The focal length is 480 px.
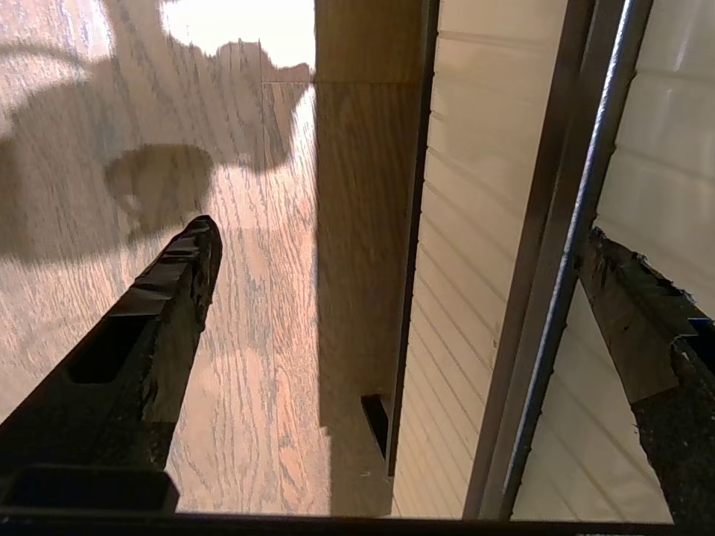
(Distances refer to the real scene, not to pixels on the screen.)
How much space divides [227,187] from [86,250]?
0.405ft

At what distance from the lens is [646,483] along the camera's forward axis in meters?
0.138

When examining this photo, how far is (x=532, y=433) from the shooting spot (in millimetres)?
190

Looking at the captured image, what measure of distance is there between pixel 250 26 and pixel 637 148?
0.970 ft

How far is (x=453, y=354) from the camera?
282mm

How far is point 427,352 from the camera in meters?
0.325

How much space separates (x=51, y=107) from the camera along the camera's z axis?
1.100 ft

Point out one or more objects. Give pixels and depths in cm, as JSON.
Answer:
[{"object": "wooden floor", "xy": [65, 297], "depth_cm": 39.9}]

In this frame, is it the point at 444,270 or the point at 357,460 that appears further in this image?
the point at 357,460

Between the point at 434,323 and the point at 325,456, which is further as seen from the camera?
the point at 325,456

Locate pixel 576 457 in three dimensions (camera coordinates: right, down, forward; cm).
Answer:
(7.7, 6.7, 16.8)

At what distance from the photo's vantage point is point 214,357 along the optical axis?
463mm

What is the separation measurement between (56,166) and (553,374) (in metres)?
0.360

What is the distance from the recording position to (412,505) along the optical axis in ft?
1.263

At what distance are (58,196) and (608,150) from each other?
37.3cm

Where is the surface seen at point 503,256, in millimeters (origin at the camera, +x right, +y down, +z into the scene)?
(64, -5, 213)

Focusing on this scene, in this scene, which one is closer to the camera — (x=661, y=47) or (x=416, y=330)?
(x=661, y=47)

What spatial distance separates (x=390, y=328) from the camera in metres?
0.503
